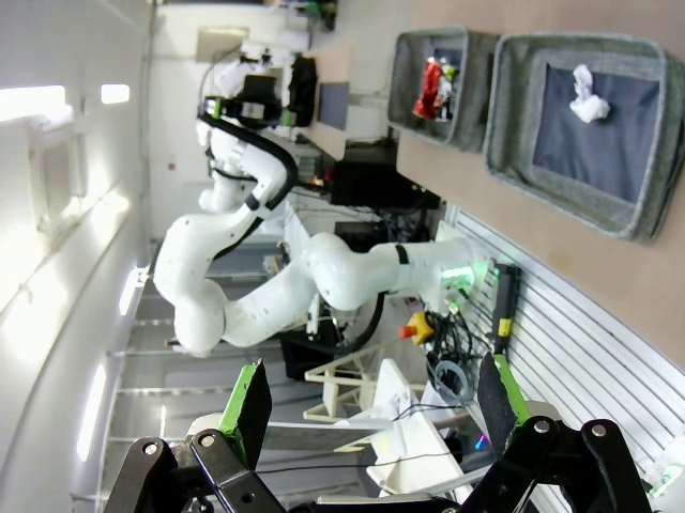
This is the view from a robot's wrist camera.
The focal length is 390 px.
Input: Find the distance between the point at column 434, row 375 and the camera. (Unit: cm) Answer in JSON.
Output: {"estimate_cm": 107}
Input: which one is more distant the point at column 78, row 21 or the point at column 145, row 274
Answer in JSON.
Output: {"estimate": "point at column 145, row 274"}
Input: Say the depth of the point at column 391, row 21. (Unit: cm) Answer in JSON.
Output: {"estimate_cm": 281}
